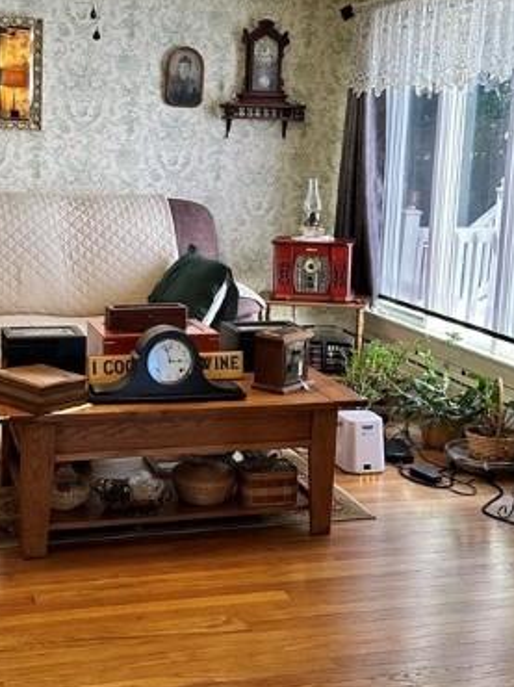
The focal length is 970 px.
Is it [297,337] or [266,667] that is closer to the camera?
[266,667]

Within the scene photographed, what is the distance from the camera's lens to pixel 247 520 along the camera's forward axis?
377cm

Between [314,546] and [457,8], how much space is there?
275 centimetres

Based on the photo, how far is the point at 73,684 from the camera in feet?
8.53

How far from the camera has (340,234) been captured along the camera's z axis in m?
5.92

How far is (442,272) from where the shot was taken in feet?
17.3

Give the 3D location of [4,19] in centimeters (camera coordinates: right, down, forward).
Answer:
(-141, -181, 529)

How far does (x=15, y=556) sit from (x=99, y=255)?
239 centimetres

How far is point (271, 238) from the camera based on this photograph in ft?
20.1

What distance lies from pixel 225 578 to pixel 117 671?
67 centimetres

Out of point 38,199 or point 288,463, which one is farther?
point 38,199

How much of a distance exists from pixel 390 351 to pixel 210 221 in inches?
54.4

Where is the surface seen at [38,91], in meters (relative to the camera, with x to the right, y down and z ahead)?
(-1.25, -1.44, 5.43)

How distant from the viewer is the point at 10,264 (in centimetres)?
520

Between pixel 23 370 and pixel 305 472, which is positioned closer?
pixel 23 370

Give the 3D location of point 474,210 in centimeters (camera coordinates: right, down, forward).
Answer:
(109, -67, 500)

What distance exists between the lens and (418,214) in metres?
5.50

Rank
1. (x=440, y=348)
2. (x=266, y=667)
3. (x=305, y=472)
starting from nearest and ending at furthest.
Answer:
(x=266, y=667) → (x=305, y=472) → (x=440, y=348)

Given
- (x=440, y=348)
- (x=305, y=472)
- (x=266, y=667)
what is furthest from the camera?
(x=440, y=348)

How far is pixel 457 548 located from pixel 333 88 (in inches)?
132

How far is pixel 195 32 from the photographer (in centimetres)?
570

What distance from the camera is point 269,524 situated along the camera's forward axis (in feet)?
12.3

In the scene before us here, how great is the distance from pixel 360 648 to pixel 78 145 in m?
3.64
